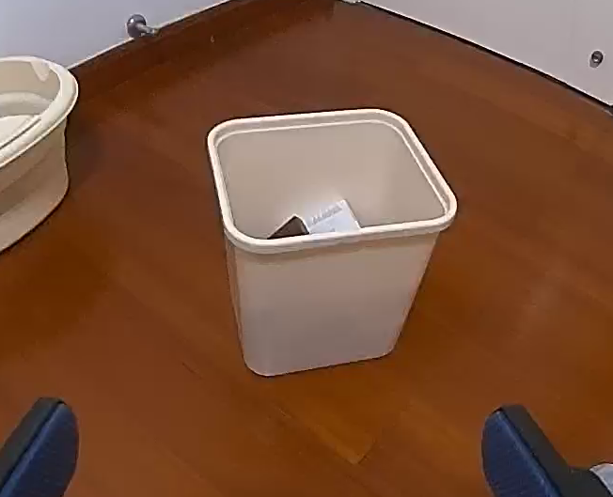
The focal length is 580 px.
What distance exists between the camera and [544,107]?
4.095ft

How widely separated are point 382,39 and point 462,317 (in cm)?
88.6

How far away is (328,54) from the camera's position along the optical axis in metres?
1.333

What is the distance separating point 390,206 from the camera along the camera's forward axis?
28.63 inches

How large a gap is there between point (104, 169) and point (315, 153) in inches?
17.88

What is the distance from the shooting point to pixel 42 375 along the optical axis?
682mm

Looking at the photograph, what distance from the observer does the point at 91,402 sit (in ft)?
2.176

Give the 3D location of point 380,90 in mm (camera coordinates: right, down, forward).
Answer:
(164, -345, 1227)

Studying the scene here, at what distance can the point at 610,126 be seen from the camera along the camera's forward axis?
122.7 cm

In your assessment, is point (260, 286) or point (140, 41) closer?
point (260, 286)

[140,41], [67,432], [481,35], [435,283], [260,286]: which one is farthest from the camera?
[481,35]

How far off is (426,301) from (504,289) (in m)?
0.134

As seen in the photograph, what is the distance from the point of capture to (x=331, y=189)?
29.62 inches

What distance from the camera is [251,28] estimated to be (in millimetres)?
1410

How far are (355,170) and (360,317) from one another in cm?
19.4

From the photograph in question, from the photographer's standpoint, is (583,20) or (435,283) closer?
(435,283)

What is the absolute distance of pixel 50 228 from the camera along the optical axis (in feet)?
2.834

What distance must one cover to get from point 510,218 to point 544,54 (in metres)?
0.619

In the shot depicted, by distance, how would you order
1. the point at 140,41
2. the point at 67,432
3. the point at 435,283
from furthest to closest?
the point at 140,41 → the point at 435,283 → the point at 67,432

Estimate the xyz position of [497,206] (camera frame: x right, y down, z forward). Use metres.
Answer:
(0.339, -0.075, 0.983)

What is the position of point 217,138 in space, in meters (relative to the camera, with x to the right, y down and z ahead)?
(-0.099, -0.124, 0.636)

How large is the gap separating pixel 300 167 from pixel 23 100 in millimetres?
512

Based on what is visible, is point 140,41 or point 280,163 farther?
point 140,41
